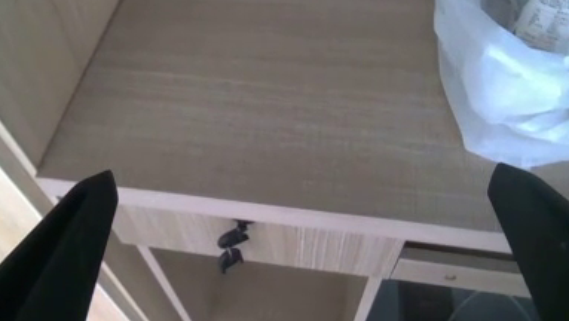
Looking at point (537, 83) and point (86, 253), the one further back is point (537, 83).
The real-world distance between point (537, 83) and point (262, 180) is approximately 20.1 centimeters.
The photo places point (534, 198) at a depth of 11.2 centimeters.
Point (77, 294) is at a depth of 9.9 centimeters.
